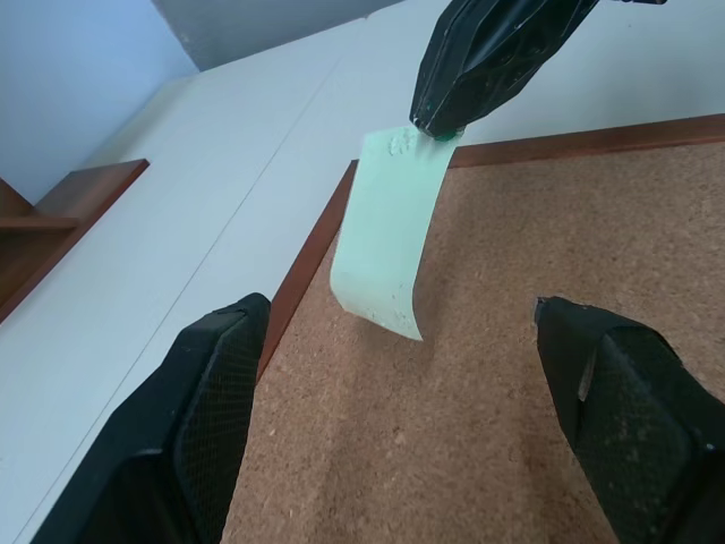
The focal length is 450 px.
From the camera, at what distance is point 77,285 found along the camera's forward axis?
387mm

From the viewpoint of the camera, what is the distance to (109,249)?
1.336 ft

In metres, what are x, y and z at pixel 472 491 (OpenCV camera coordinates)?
(0.036, 0.070, 0.144)

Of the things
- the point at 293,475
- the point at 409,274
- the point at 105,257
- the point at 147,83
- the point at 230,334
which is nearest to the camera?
the point at 230,334

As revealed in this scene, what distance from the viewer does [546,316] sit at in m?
0.097

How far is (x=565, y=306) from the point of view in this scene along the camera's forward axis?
92mm

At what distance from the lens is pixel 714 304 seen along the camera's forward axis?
0.496 feet

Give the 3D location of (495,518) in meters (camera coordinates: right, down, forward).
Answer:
(0.041, 0.075, 0.136)

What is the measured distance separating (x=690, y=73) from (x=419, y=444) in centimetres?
24.9

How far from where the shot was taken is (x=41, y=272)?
428 mm

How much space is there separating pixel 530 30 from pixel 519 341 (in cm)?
10.8

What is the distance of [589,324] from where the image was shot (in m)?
0.079

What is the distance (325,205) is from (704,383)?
0.754ft

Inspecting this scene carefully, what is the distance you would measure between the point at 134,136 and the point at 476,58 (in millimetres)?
628

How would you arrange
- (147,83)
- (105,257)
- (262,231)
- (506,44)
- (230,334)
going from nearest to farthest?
(230,334), (506,44), (262,231), (105,257), (147,83)

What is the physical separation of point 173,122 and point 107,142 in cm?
16.0

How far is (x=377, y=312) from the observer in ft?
0.563

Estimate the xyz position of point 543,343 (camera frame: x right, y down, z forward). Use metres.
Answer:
(0.041, 0.016, 0.101)

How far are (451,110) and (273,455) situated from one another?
0.147 metres

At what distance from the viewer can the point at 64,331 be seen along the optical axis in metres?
0.342

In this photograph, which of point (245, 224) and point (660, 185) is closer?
point (660, 185)

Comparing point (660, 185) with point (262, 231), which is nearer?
point (660, 185)

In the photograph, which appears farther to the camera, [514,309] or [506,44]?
[514,309]
